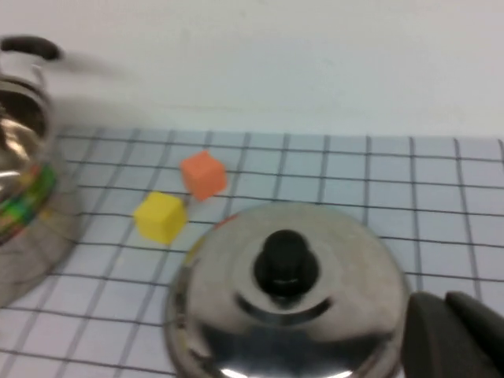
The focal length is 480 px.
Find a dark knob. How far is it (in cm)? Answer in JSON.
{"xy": [286, 269], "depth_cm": 36.3}
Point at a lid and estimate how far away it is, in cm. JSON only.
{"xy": [289, 291], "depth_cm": 37.5}
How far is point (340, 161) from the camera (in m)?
0.553
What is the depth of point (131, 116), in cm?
61.8
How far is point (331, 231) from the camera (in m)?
0.427
